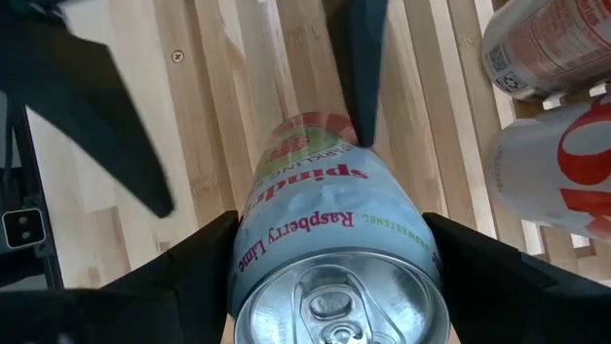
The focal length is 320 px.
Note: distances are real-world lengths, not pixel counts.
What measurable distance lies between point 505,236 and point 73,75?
23.0 cm

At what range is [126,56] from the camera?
1.302 ft

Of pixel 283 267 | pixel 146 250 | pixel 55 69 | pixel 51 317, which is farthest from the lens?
pixel 146 250

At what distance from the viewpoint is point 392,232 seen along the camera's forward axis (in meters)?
0.07

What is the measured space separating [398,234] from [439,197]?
0.14m

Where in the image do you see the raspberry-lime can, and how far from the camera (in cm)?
(334, 250), 7.0 cm

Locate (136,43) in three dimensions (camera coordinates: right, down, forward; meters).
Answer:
(-0.212, -0.161, 0.396)

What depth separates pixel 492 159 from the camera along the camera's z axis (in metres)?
0.18

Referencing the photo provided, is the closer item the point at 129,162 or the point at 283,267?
the point at 283,267

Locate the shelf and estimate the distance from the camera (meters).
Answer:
(234,93), 0.213 meters

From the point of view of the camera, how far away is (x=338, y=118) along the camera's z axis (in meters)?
0.13

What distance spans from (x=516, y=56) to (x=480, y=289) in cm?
13.8

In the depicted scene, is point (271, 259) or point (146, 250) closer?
point (271, 259)

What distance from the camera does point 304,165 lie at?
97mm

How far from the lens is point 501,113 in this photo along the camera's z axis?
0.20 m

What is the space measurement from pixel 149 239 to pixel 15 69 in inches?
13.76

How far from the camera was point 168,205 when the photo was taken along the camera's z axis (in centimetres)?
11.8

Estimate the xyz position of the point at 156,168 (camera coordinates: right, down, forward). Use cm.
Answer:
(-5.6, -0.1, 12.0)

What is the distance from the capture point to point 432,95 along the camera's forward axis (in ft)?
0.65
